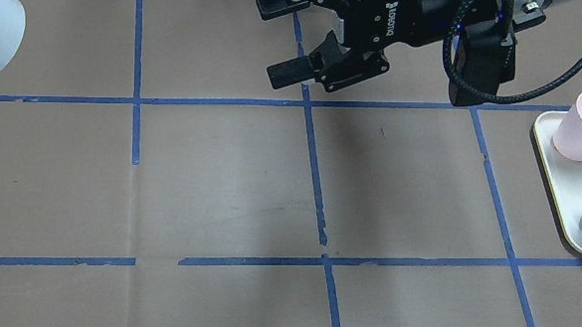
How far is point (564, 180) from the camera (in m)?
0.94
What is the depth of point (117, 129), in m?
0.94
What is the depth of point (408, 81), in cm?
100.6
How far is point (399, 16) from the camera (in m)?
0.56
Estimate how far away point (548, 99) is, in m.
0.99
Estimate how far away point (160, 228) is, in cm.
87.4
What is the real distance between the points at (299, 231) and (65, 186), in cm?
30.7
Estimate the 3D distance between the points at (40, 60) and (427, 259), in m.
0.59
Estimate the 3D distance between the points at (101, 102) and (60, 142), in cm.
8.3
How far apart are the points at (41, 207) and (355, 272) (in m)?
0.40
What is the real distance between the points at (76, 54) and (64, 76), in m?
0.04
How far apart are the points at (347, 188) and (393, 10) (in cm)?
40.2
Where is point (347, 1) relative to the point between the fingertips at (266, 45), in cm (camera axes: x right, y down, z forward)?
5.6, -2.5, -4.6
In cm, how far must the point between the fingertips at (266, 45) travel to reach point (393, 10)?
10.3
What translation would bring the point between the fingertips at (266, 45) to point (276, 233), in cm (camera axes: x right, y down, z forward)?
4.7, 18.7, 31.2
